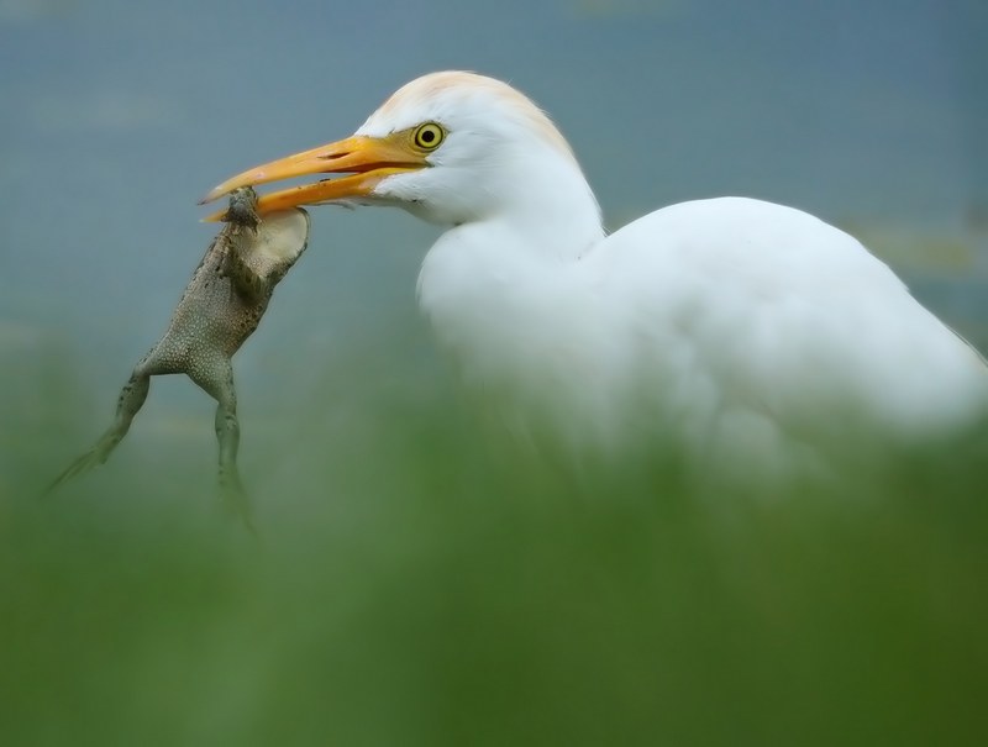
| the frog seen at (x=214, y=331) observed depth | 0.60 m |
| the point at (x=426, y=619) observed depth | 0.28 m |
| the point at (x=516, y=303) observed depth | 0.68 m |
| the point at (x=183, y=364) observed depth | 0.59 m |
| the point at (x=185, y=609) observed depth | 0.29 m |
